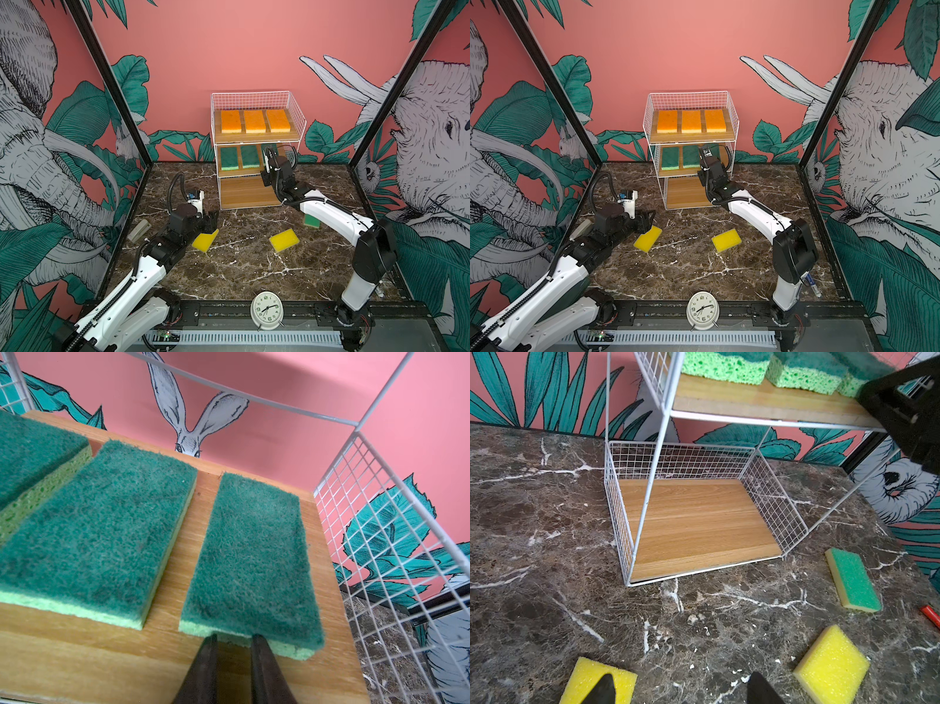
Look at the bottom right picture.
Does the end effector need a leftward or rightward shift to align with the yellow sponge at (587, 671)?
left

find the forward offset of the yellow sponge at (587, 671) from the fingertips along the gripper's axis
112 mm

